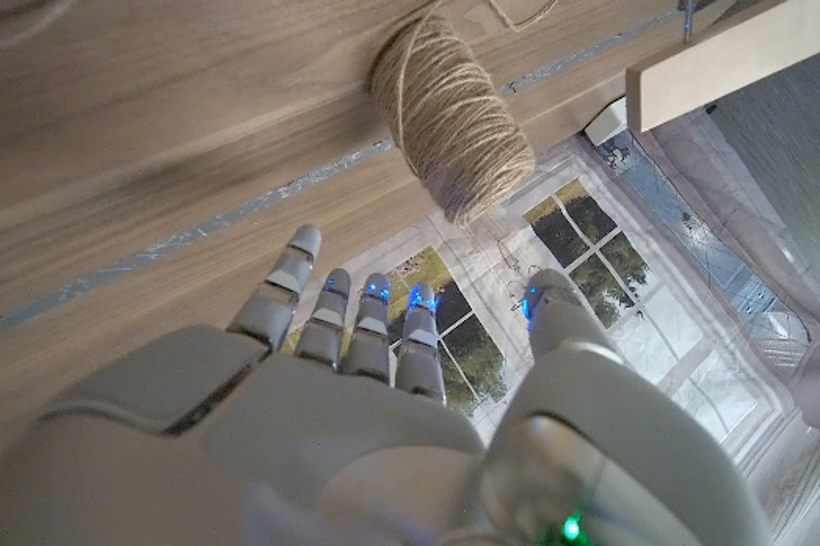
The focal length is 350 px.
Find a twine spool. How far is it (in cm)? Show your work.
Location: (439, 104)
Edge pixels: (393, 37), (501, 199)
Size in pixels = √((501 - 393)² + (199 - 37)²) = 195 px
Physical size ≈ 10.8 cm
Depth = focal length · physical size / size in pixels = 350 · 10.8 / 195 = 19.4 cm
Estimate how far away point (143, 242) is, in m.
0.232
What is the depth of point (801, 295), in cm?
73.9
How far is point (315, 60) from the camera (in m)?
0.190
